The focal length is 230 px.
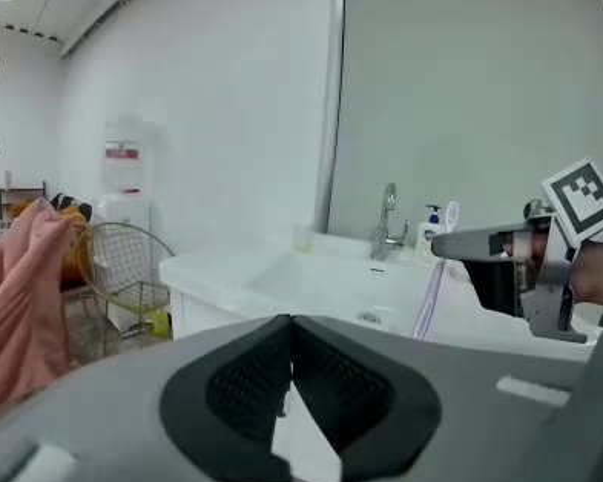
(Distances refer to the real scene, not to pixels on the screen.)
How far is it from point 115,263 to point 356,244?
133.1 centimetres

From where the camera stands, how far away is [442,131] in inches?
30.68

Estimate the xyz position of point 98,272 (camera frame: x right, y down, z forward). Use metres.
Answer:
(-1.200, 0.229, 1.120)

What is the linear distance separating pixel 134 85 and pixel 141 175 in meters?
0.773

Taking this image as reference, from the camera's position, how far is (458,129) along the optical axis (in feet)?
2.479

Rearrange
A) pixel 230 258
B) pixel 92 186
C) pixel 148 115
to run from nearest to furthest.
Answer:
pixel 230 258
pixel 148 115
pixel 92 186

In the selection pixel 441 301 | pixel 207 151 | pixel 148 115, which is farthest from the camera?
pixel 148 115

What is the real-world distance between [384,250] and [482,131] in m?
0.632

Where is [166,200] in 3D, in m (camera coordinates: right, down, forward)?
(-0.788, -0.221, 1.212)

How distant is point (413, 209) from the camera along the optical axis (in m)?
0.881

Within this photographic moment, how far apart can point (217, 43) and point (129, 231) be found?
3.859 ft

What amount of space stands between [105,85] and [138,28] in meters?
0.625

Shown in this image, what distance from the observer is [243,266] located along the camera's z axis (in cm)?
62.2

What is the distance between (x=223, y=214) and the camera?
3.502 feet

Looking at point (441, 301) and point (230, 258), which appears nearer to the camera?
point (441, 301)

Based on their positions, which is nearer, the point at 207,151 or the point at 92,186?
the point at 207,151

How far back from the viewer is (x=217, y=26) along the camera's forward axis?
35.32 inches

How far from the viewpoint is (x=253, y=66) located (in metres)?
0.870

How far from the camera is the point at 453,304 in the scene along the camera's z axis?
517 mm

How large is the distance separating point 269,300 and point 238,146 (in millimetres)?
786

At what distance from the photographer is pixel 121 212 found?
1.107m

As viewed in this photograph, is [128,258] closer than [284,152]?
No

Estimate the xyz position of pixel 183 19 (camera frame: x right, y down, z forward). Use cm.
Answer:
(-75.9, -140.1, 96.9)
